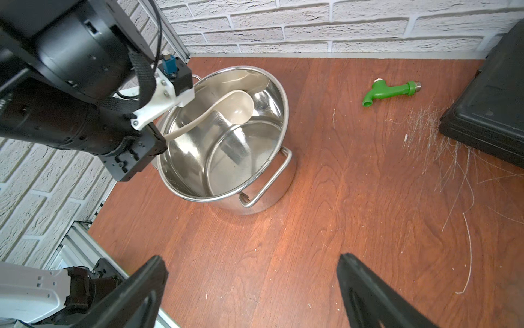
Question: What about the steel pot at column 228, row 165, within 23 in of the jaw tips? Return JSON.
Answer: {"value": true}

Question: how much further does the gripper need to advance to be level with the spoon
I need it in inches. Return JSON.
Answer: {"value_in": 16.9}

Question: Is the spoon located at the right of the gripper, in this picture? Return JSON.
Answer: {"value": false}

